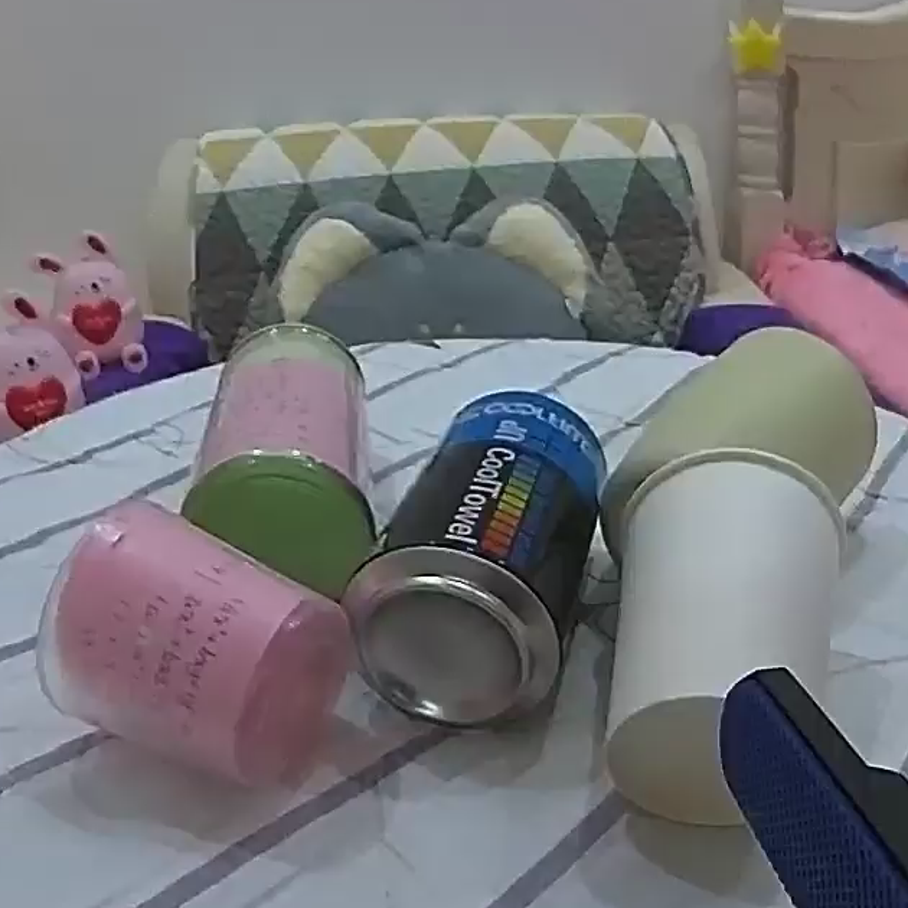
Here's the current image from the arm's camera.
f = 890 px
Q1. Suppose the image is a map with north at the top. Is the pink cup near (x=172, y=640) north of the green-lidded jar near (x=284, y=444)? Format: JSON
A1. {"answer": "no"}

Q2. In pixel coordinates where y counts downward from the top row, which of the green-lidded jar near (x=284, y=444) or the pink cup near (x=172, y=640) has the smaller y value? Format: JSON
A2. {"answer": "the green-lidded jar"}

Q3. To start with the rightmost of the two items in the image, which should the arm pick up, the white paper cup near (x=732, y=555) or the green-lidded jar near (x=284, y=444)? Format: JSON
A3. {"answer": "the white paper cup"}

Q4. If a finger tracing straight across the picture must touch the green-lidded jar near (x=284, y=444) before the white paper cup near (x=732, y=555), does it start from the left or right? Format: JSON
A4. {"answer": "left"}

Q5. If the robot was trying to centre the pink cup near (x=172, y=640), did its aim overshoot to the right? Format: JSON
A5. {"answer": "yes"}

